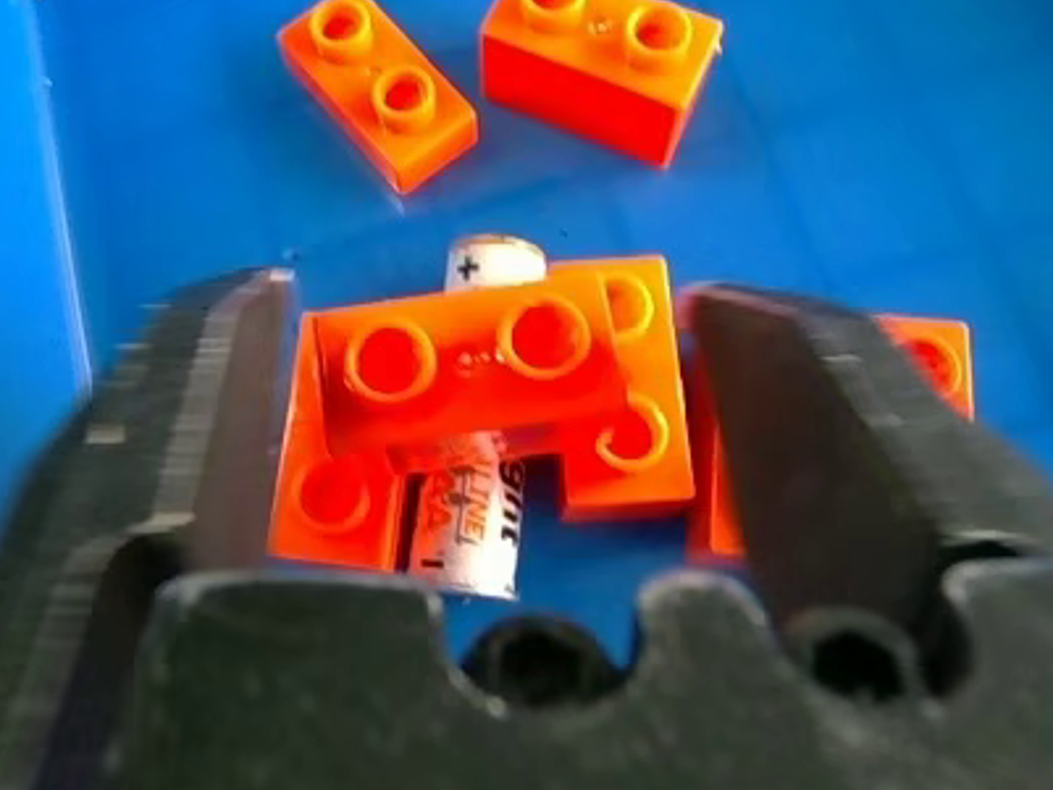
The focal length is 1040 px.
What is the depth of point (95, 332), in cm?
15.1
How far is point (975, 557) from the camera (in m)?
0.07
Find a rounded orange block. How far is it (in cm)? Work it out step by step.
Location: (403, 114)
Endpoints: (313, 8), (446, 163)
Apparent size = √((446 - 313)² + (163 - 8)²) = 204 px
Actual size ≈ 3.0 cm
Depth = focal length × actual size / apparent size = 1040 × 3.0 / 204 = 15.3 cm
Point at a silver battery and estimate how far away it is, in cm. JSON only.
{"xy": [466, 528], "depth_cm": 12.7}
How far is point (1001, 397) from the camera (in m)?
0.14
